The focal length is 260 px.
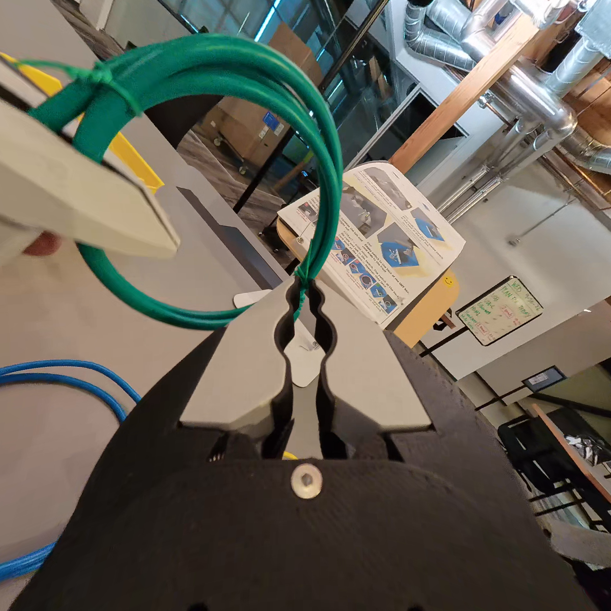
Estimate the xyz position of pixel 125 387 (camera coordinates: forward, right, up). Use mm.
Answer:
(257, -181, -83)

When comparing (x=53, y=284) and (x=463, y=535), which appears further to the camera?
(x=53, y=284)

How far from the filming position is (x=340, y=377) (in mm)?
76

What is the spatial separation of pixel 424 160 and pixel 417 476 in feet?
15.35

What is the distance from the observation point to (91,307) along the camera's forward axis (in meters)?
0.30

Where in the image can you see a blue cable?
(68, 381)

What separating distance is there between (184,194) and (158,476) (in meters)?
0.73

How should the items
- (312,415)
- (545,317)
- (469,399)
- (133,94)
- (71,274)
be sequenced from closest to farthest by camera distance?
(133,94) < (71,274) < (312,415) < (545,317) < (469,399)

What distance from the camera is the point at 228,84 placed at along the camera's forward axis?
0.07m

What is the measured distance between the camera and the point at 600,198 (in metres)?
3.02

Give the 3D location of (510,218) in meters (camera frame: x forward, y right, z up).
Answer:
(3.786, 3.025, 1.281)

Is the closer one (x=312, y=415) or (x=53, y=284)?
(x=53, y=284)

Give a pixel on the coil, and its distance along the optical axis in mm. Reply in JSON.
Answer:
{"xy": [264, 66], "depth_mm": 76}

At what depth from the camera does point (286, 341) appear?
0.10m

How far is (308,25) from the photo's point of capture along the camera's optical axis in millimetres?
4732

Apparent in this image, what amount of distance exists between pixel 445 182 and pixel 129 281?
465.5 cm

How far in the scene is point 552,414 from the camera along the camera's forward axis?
2.42 meters

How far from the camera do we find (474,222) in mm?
3944

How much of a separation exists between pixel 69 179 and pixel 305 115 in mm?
75
